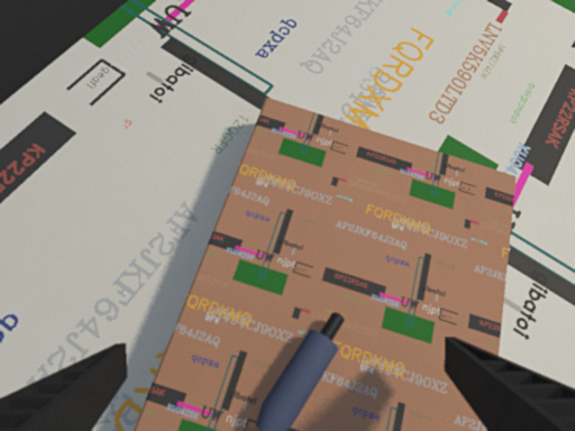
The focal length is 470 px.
Operator: When you look at this picture and think about how far things are from the camera, which would you say is nearer, the book near (348, 256) or the plug near (300, 377)?
Robot: the plug
Operator: The surface at (574, 338) is how far from the camera?
Robot: 21.1 cm
Operator: Tell me the distance from the camera to the surface at (419, 127).
Robot: 24.8 cm
Operator: Can you tell how far the surface at (292, 43) is from the camera?
Robot: 26.1 cm
Operator: what's the real distance the book near (348, 256) to the surface at (292, 43)
Robot: 13.4 cm
Operator: distance the surface at (419, 127) and the surface at (520, 295)
Robot: 9.7 cm
Operator: Depth check: which is nearer the camera, the surface at (29, 71) or the surface at (458, 182)?
Robot: the surface at (458, 182)
Operator: Estimate the distance between the camera and the surface at (520, 295).
Robot: 21.6 cm
